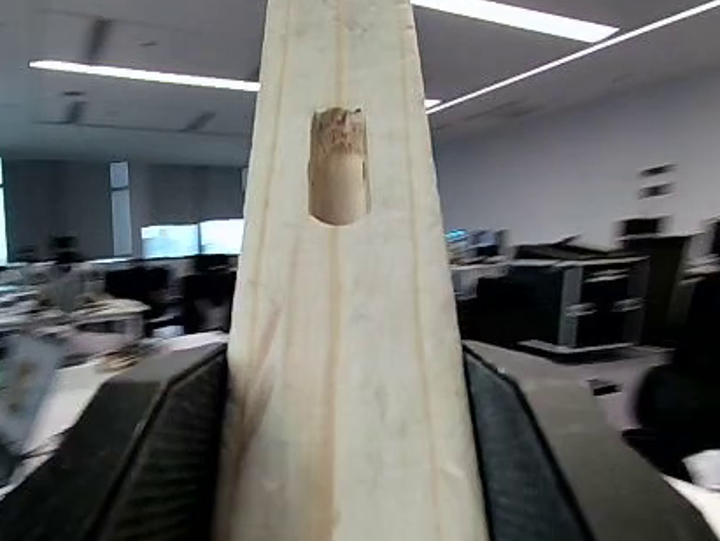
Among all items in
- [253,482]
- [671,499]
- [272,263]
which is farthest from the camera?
[272,263]

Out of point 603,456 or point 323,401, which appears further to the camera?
point 323,401

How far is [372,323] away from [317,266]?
1.5 cm

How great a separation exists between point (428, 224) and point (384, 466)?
4.6 centimetres

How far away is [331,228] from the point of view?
102 mm

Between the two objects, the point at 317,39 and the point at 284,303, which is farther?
the point at 317,39

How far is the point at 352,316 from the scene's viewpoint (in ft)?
0.298

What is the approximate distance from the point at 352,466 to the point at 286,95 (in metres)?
0.084

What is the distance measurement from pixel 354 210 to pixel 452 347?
35 millimetres

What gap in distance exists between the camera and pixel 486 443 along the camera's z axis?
0.075 metres

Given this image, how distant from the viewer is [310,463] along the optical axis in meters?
0.076

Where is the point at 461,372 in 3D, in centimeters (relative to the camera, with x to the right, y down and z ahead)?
(1.6, 1.6, 8.5)

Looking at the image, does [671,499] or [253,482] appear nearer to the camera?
[671,499]

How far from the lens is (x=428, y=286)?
3.70 inches

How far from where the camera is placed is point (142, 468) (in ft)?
0.191

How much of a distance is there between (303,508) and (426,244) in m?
0.051

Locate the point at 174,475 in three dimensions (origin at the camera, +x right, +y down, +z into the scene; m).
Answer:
(-0.024, 0.027, 0.066)

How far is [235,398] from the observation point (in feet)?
0.274

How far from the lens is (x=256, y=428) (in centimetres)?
8.0

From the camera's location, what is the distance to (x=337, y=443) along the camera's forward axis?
7.8 cm

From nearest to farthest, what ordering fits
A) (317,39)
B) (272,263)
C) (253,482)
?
(253,482) < (272,263) < (317,39)

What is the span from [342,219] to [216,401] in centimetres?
4.4

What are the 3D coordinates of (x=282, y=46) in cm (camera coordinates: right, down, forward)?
(-1.9, -5.3, 13.2)
